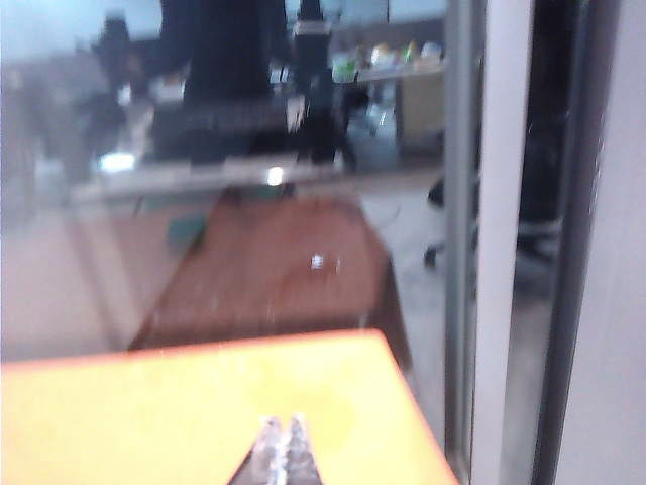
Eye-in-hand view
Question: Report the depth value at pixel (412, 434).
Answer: 40.1 cm.

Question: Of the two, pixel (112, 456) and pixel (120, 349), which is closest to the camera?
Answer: Pixel (112, 456).

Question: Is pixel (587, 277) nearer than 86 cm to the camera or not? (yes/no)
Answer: Yes.

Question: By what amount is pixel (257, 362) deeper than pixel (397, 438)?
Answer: 11.1 cm.

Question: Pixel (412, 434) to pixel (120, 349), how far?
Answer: 36.8 cm.

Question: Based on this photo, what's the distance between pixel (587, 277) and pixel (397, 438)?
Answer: 29.0 cm.

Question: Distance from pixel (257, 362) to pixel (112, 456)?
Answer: 16.2 cm.

